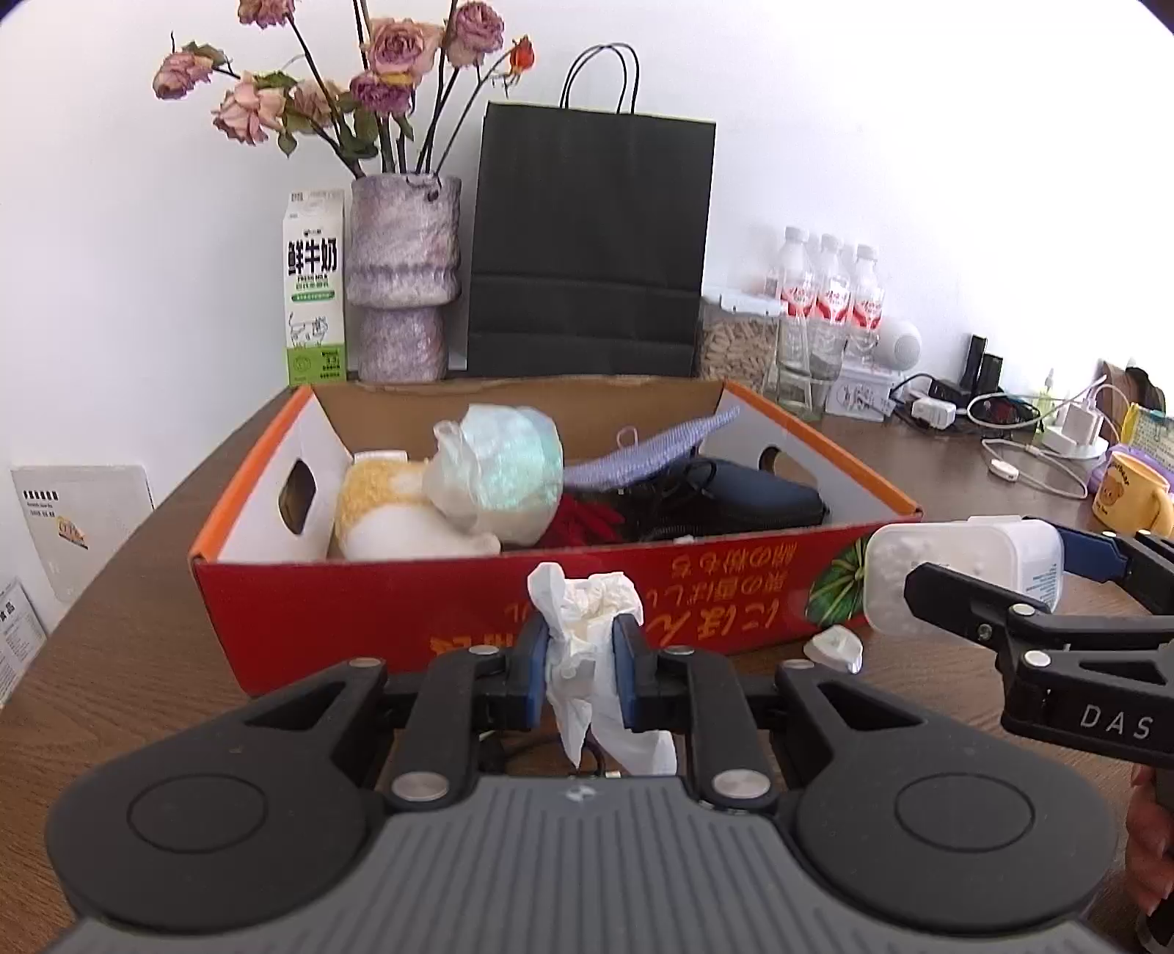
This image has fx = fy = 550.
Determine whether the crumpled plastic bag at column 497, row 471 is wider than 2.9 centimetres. Yes.
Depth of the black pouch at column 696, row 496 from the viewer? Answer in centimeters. Its depth is about 29.2 centimetres.
